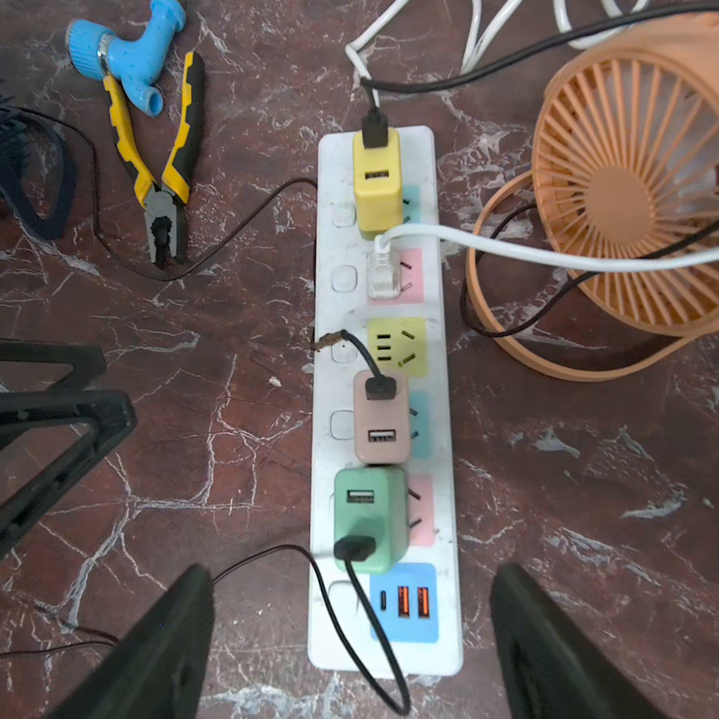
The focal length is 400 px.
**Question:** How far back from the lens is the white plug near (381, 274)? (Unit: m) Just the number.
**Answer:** 0.23

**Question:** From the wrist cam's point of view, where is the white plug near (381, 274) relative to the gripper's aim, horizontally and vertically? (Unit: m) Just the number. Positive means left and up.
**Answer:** -0.02, 0.02

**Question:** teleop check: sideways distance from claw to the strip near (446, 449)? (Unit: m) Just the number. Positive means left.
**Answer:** -0.05

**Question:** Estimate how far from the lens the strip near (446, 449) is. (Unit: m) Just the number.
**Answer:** 0.22

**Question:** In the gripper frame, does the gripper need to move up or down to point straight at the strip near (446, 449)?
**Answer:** down

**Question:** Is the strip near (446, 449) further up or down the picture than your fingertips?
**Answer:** up

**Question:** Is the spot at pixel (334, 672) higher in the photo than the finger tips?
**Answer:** no

